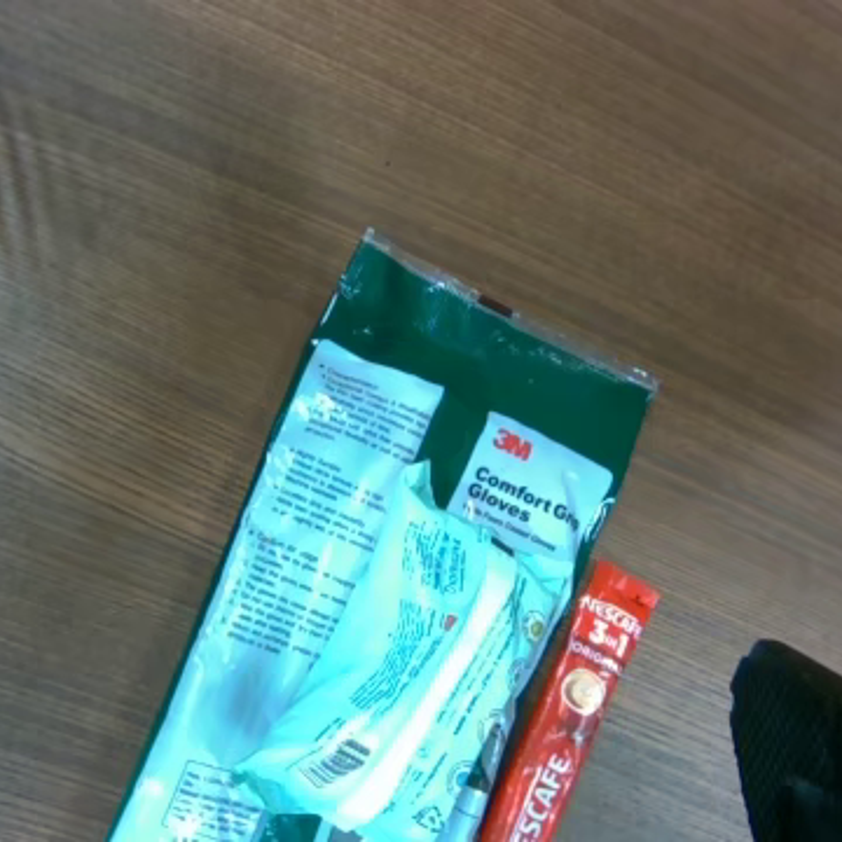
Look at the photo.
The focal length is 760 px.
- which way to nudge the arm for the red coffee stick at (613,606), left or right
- Right.
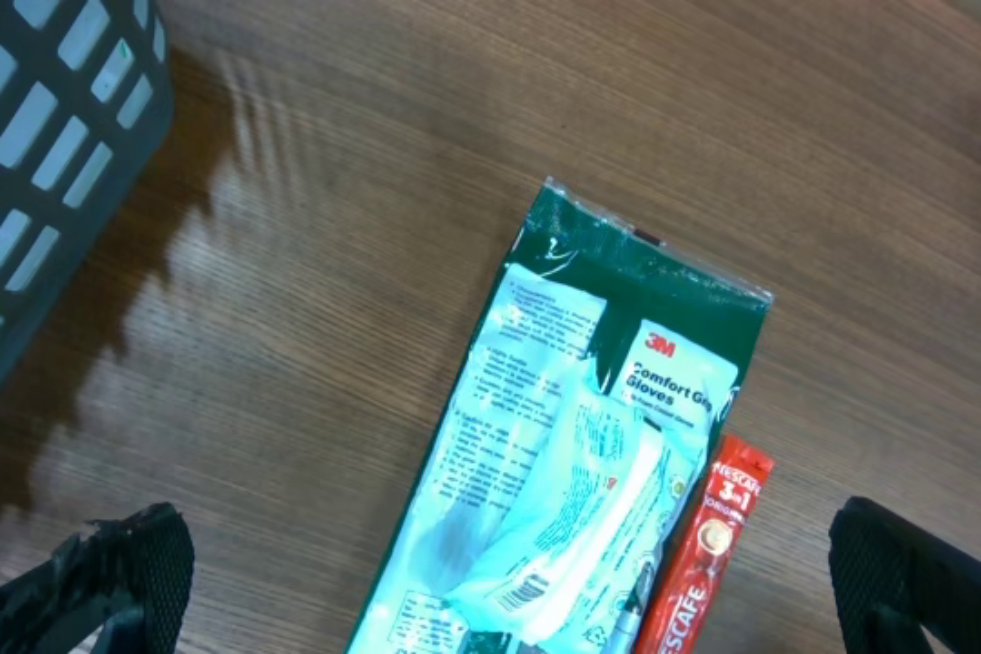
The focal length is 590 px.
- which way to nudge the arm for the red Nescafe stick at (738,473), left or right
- Right.
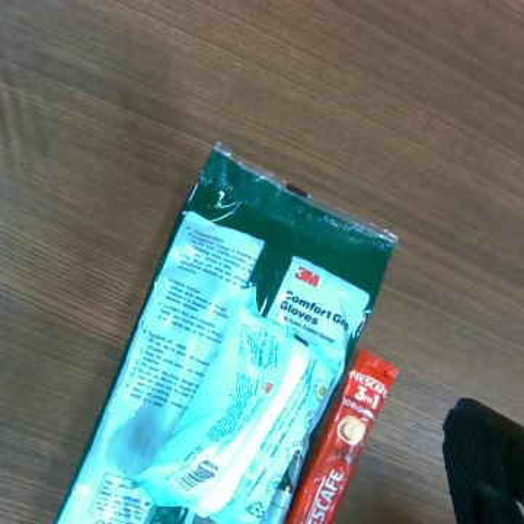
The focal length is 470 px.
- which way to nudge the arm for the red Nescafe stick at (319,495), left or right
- Right.
